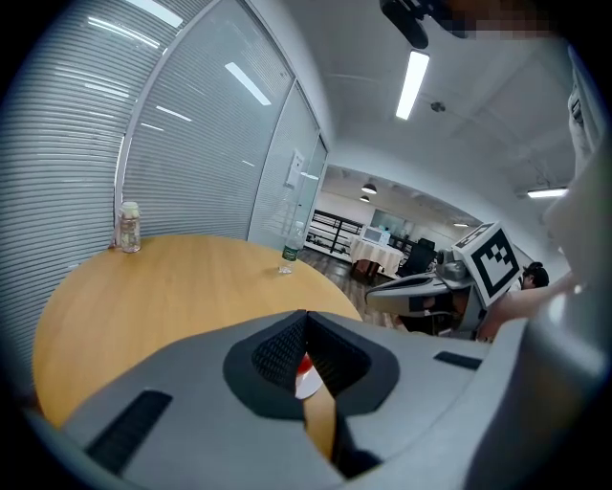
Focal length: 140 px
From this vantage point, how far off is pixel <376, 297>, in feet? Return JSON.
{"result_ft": 0.5}

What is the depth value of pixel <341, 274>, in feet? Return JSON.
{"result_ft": 8.6}

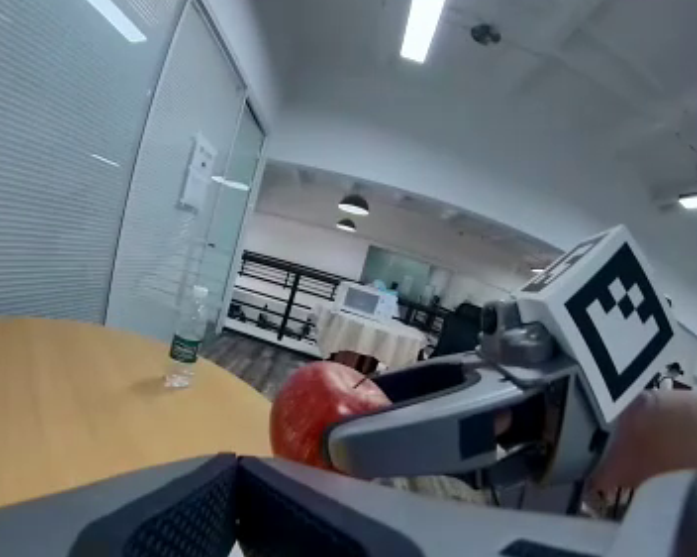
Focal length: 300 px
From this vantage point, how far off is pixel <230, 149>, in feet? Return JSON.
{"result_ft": 7.2}

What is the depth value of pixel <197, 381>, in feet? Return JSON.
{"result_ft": 1.9}

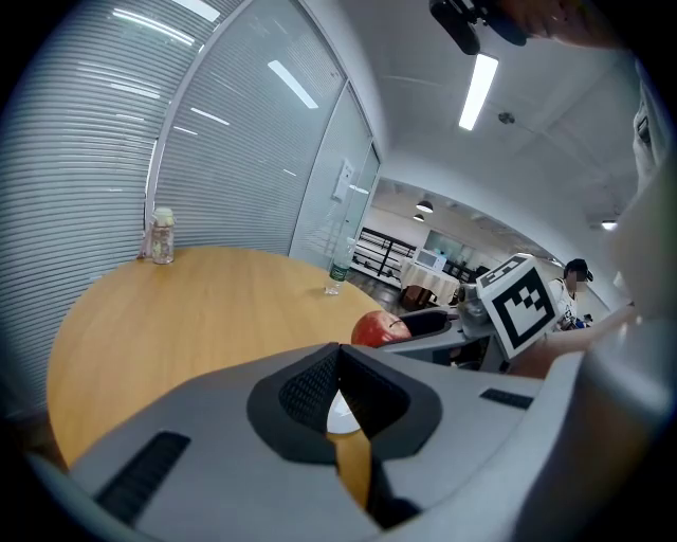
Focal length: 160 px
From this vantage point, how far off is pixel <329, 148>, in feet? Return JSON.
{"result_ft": 4.2}

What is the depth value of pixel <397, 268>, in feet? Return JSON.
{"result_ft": 11.4}

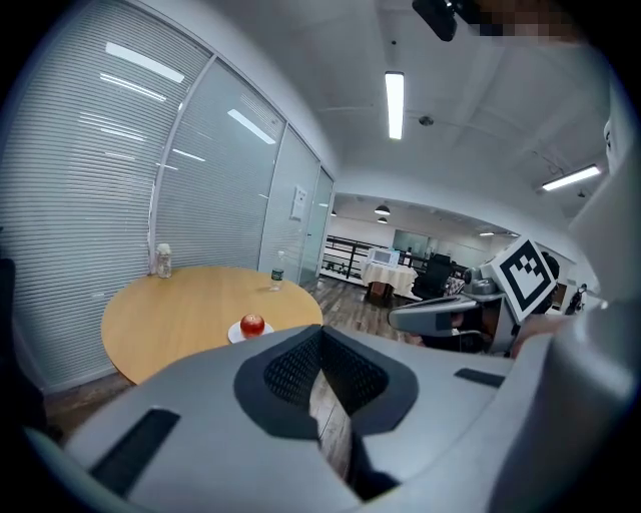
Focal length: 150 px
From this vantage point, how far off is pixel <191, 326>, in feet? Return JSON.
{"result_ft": 1.3}

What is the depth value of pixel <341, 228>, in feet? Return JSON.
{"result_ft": 16.4}

